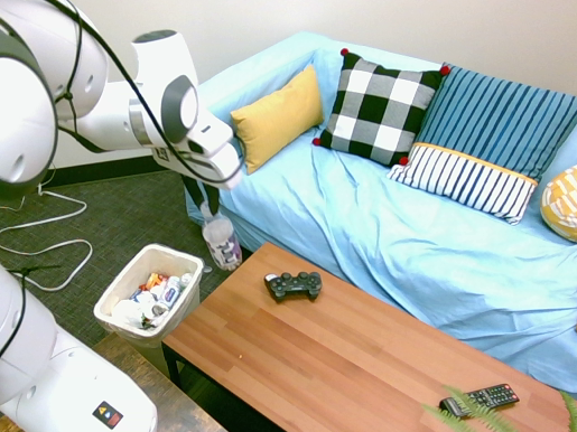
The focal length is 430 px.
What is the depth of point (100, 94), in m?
0.41
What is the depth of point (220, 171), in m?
0.73
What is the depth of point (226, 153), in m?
0.72
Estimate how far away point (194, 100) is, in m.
0.63
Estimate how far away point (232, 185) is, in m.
0.75
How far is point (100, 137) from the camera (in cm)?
62.7
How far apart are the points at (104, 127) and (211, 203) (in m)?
0.28
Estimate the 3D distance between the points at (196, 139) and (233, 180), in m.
0.10
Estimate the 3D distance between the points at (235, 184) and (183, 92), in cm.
19.9
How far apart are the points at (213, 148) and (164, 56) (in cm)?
15.3
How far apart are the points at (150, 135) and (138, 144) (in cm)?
3.2
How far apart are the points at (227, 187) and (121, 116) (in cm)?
22.4
